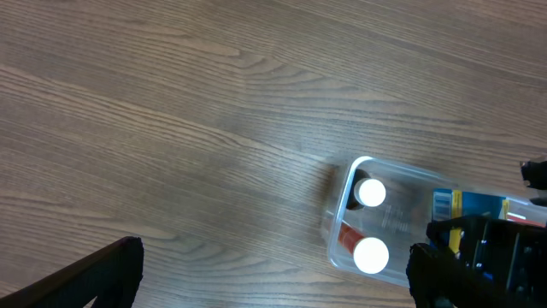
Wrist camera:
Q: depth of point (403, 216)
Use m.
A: around 0.414 m
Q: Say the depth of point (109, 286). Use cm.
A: around 7.8 cm
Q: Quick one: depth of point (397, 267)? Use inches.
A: around 16.1 in
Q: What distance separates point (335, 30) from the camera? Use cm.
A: around 42.1 cm
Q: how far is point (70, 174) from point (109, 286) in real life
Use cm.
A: around 39.2 cm
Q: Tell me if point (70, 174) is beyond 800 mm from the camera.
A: no
